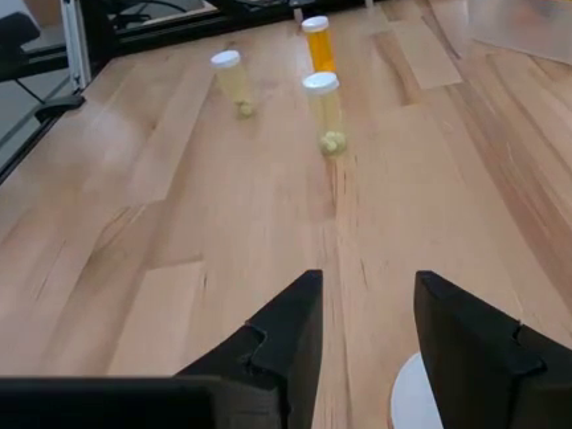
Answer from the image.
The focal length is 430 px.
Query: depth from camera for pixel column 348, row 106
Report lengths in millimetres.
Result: 408 millimetres
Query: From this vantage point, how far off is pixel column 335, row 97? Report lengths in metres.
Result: 0.323 metres
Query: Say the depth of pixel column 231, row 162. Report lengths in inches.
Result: 15.1 inches
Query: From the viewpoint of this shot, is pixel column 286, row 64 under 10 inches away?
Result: No
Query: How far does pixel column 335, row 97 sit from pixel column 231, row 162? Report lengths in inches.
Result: 4.4 inches
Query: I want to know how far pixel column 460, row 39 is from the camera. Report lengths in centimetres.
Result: 46.5 centimetres
